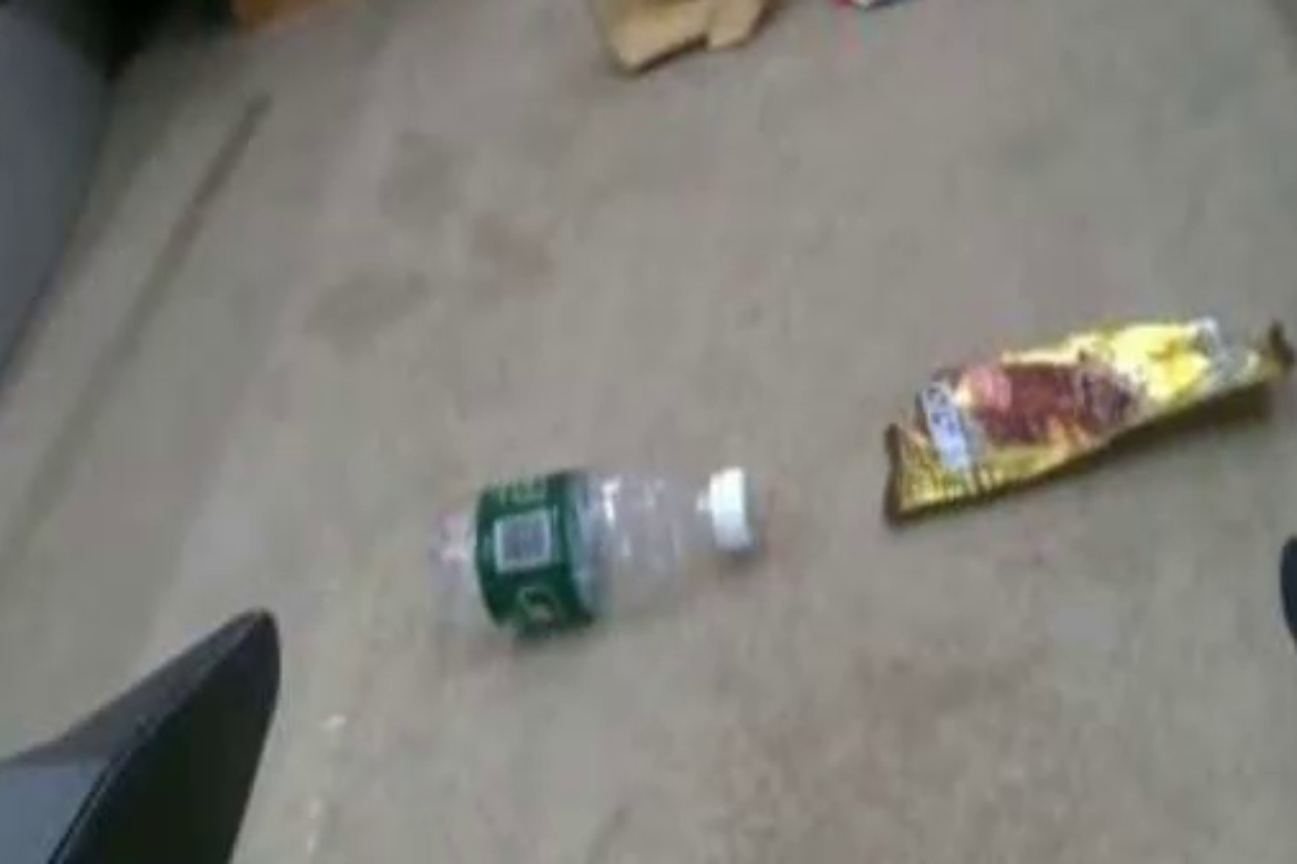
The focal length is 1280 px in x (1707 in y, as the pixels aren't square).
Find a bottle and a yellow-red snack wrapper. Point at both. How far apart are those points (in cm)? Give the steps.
Bottle: at (552, 552), depth ≈ 66.9 cm
Yellow-red snack wrapper: at (1006, 424), depth ≈ 66.3 cm
Difference in the image plane ≈ 24.2 cm
Depth difference = 66.9 - 66.3 = 0.6 cm
Total distance = sqrt(difference in the image plane^2 + depth difference^2) = sqrt(24.2^2 + 0.6^2) = 24.2 cm
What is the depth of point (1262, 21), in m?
0.845
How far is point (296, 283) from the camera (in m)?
1.105
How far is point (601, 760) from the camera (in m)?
0.631
